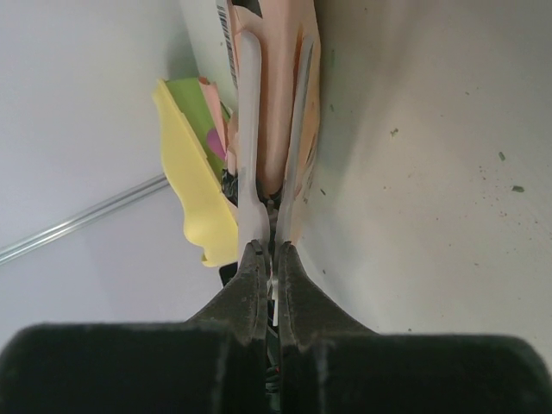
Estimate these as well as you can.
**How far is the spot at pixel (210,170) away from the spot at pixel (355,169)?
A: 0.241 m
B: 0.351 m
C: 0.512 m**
B

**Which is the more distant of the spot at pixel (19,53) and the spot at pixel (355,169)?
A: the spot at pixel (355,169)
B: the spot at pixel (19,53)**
B

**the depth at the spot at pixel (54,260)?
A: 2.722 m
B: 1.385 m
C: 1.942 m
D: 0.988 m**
D

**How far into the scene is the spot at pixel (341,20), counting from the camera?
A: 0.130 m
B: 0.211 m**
B

